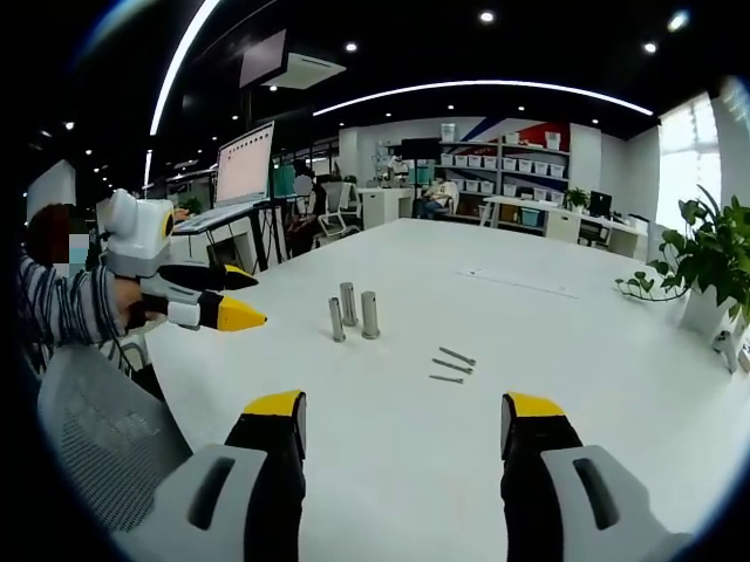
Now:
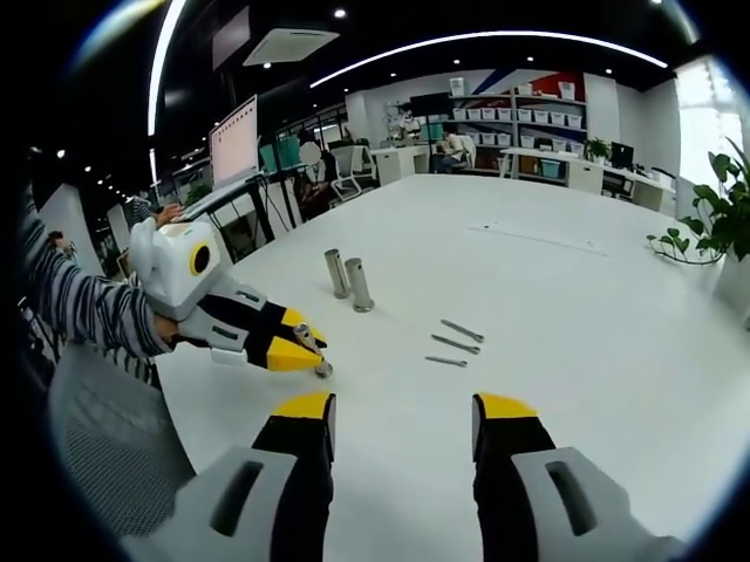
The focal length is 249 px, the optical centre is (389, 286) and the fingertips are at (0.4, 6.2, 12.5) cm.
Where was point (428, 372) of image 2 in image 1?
[431, 390]
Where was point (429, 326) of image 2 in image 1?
[429, 351]
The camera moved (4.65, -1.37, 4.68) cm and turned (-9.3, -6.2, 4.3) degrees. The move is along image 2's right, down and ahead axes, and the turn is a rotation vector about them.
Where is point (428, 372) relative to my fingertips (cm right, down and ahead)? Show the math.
Same point in image 1: (431, 390)
Lens distortion: too large to triangulate
Depth ≈ 21.5 cm
Right of the camera ≈ 3.5 cm
Down from the camera ≈ 7.9 cm
From the fingertips = (right, down, depth) - fingertips = (3.5, 7.9, 21.5) - (0.4, 6.2, 12.5) = (3.1, 1.7, 9.0) cm
Between the fingers? no
